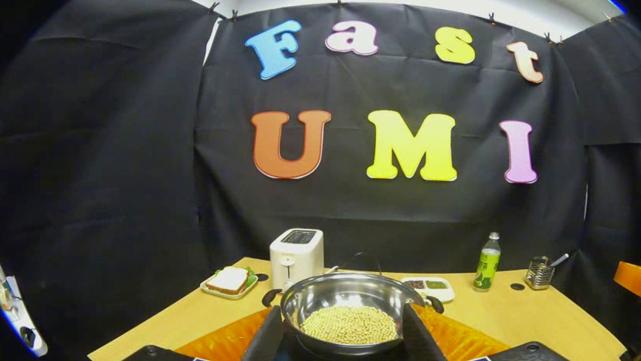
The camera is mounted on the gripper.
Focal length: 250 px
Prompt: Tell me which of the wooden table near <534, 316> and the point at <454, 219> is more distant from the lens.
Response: the point at <454, 219>

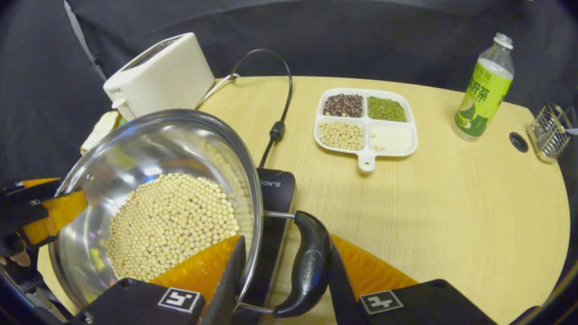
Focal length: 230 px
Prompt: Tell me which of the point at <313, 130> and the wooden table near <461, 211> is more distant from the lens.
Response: the point at <313, 130>

